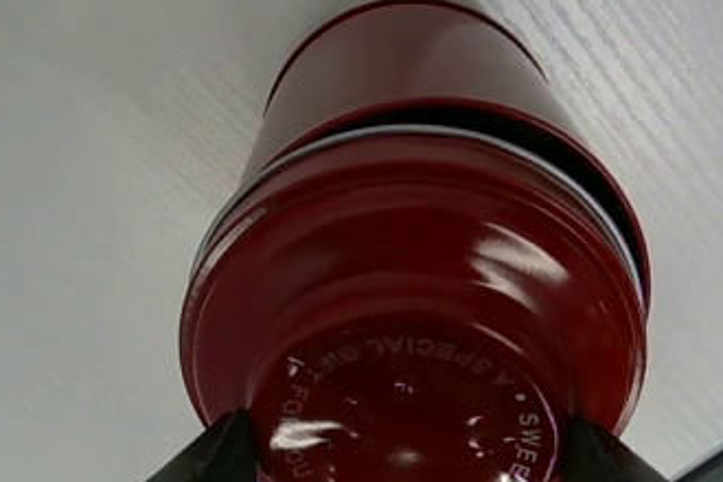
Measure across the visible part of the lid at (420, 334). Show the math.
True size ≈ 6.8 cm
Endpoints: (265, 173), (553, 471)
Apparent size = √((553 - 265)² + (471 - 173)²) = 414 px
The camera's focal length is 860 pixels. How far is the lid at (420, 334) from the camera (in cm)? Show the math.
Distance = focal length · true size / apparent size = 860 · 6.8 / 414 = 14.1 cm
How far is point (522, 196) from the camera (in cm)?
13.2
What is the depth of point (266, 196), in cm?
13.7
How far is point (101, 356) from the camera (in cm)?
27.7
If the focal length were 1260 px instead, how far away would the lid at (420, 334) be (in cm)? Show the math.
Distance = focal length · true size / apparent size = 1260 · 6.8 / 414 = 20.7 cm
